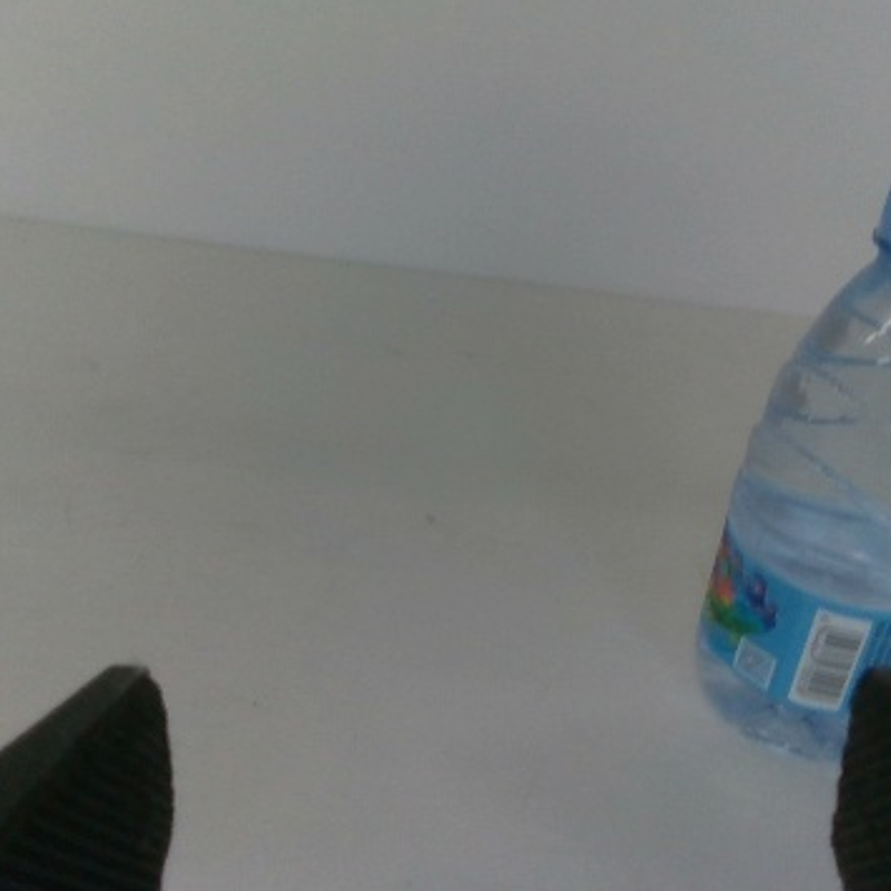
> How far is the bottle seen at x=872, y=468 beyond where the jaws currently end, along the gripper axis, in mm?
164
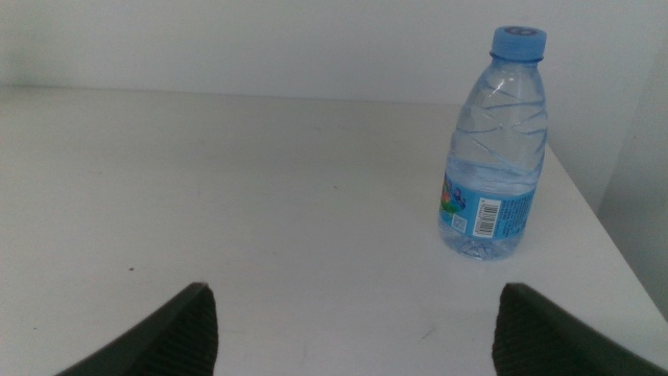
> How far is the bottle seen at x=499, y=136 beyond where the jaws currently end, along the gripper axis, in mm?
207
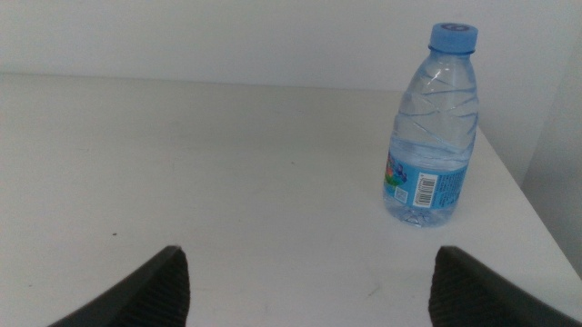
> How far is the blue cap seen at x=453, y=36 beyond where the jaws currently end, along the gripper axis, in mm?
200
